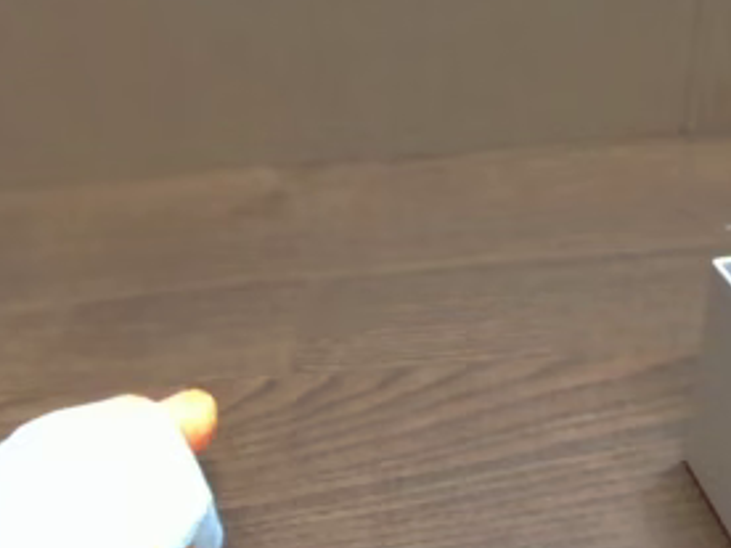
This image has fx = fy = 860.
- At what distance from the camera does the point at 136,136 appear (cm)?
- 60.2 cm
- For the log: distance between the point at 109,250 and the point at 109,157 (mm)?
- 104 mm
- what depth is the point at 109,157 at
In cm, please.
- 61.0 cm
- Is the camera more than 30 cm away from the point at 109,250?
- yes
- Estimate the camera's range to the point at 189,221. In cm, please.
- 55.9 cm
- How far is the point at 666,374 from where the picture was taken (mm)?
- 386 mm
